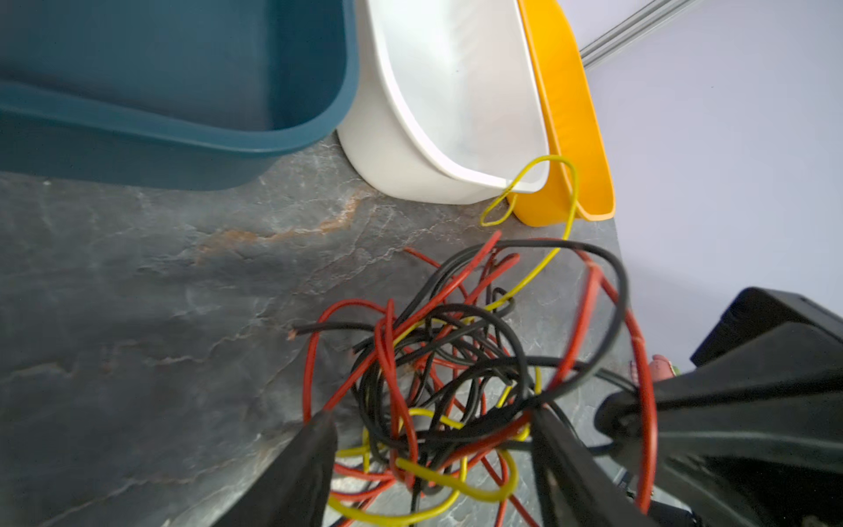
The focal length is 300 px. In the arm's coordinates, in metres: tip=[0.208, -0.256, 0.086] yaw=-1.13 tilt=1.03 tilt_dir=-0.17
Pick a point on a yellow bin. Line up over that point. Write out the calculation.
Yellow bin: pixel (575, 139)
Going straight down, the gripper lands at: (402, 426)
Offset right in the image ≈ 0.286 m
Offset up in the image ≈ 0.273 m
Image right, in the arm's axes = (cos(yaw), sin(yaw)) = (cos(-1.13), sin(-1.13)) = (0.427, -0.904)
Image up, in the arm's axes = (-sin(yaw), cos(yaw)) = (0.904, 0.427)
Move = offset right × image right + offset up × image up = 0.286 × (0.427, -0.904) + 0.273 × (0.904, 0.427) = (0.369, -0.142) m
New position = tip + move = (0.208, -0.256) + (0.369, -0.142) = (0.577, -0.398) m
Length of the move = √(0.369² + (-0.142)²) = 0.395 m
Lined up already (within 0.02 m)? 0.395 ≥ 0.02, so no
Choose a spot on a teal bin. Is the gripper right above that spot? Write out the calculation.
Teal bin: pixel (168, 94)
Going straight down, the gripper lands at: (402, 426)
Offset right in the image ≈ -0.082 m
Offset up in the image ≈ 0.119 m
Image right, in the arm's axes = (cos(yaw), sin(yaw)) = (cos(-1.13), sin(-1.13)) = (0.427, -0.904)
Image up, in the arm's axes = (-sin(yaw), cos(yaw)) = (0.904, 0.427)
Move = offset right × image right + offset up × image up = -0.082 × (0.427, -0.904) + 0.119 × (0.904, 0.427) = (0.073, 0.125) m
New position = tip + move = (0.208, -0.256) + (0.073, 0.125) = (0.281, -0.131) m
Length of the move = √(0.073² + 0.125²) = 0.145 m
Lined up (within 0.02 m)? 0.145 ≥ 0.02, so no
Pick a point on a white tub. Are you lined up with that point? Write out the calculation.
White tub: pixel (440, 128)
Going straight down, the gripper lands at: (402, 426)
Offset right in the image ≈ 0.080 m
Offset up in the image ≈ 0.195 m
Image right, in the arm's axes = (cos(yaw), sin(yaw)) = (cos(-1.13), sin(-1.13)) = (0.427, -0.904)
Image up, in the arm's axes = (-sin(yaw), cos(yaw)) = (0.904, 0.427)
Move = offset right × image right + offset up × image up = 0.080 × (0.427, -0.904) + 0.195 × (0.904, 0.427) = (0.210, 0.011) m
New position = tip + move = (0.208, -0.256) + (0.210, 0.011) = (0.418, -0.245) m
Length of the move = √(0.210² + 0.011²) = 0.210 m
Lined up (within 0.02 m)? 0.210 ≥ 0.02, so no
